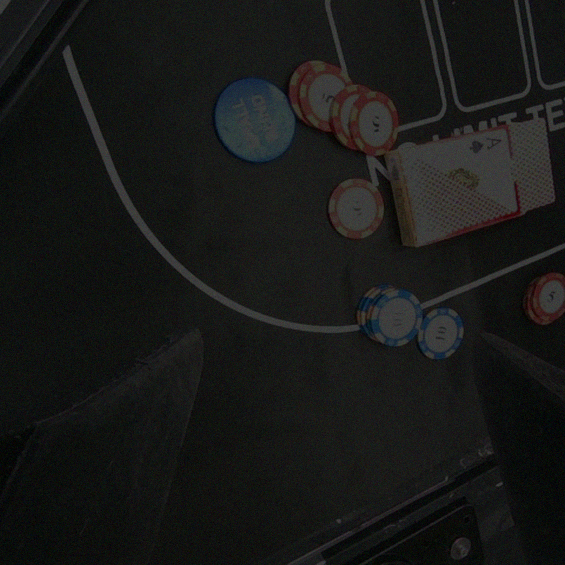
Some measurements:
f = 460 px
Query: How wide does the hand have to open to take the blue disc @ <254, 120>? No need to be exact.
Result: 5 centimetres
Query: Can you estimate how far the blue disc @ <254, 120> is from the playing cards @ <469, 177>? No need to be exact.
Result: 15 centimetres
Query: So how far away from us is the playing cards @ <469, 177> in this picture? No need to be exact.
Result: 32 centimetres
